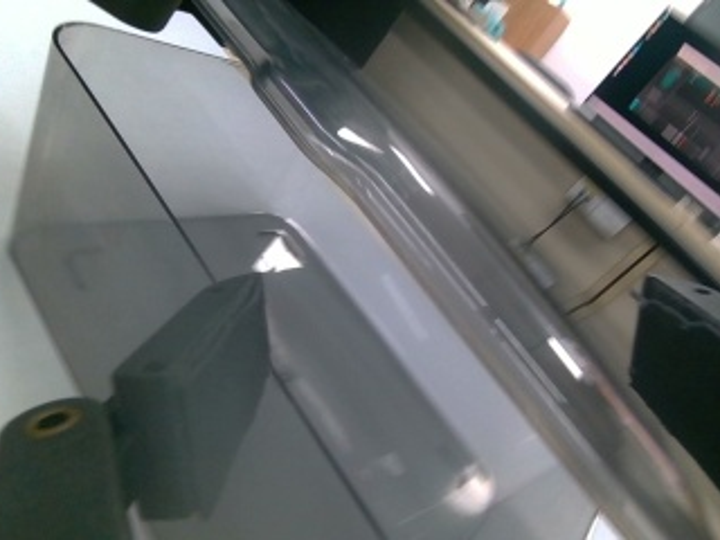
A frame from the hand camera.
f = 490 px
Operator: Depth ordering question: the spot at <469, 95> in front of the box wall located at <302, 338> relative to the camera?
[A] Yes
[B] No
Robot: [B]
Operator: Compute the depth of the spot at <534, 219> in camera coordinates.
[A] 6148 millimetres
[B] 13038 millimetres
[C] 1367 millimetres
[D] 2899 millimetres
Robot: [C]
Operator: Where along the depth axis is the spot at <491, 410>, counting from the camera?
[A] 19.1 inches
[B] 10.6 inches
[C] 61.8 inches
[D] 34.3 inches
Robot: [B]
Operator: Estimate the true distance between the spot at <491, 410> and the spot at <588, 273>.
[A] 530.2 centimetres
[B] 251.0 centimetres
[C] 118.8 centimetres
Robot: [C]
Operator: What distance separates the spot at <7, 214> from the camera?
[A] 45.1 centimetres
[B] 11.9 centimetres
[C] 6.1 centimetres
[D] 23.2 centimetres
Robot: [D]
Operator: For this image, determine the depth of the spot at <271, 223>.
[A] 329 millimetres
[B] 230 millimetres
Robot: [A]
